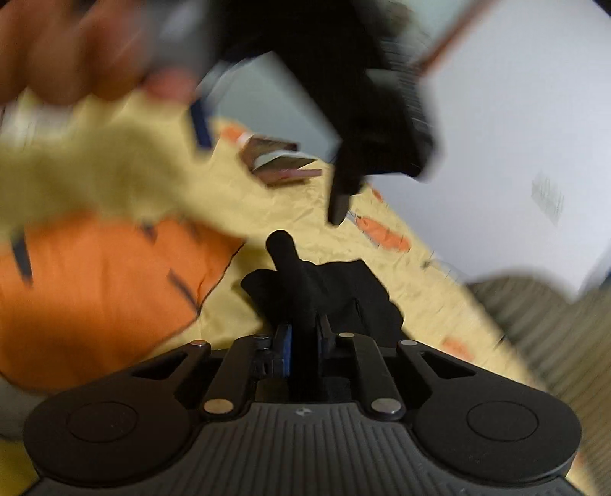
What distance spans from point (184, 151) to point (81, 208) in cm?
15.5

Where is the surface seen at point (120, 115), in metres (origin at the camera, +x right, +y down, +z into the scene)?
(-0.200, -0.154, 0.237)

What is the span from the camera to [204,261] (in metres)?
0.18

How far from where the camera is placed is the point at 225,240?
20.7cm

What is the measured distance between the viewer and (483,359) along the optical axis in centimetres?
41.2

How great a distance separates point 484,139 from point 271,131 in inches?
34.63

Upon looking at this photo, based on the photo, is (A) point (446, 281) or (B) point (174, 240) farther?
(A) point (446, 281)

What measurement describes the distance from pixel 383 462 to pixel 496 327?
119.9cm

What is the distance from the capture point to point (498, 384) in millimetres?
56

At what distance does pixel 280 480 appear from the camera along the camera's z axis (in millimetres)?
36

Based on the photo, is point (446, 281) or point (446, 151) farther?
point (446, 151)

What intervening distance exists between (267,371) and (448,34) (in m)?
1.51

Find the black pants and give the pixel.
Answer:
(340, 282)

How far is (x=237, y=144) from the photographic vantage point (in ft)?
1.22

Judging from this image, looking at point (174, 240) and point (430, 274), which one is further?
point (430, 274)

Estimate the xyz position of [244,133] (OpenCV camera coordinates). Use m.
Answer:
(-0.095, -0.197, 0.421)

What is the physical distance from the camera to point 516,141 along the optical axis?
34.53 inches

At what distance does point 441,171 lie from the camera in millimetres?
1081
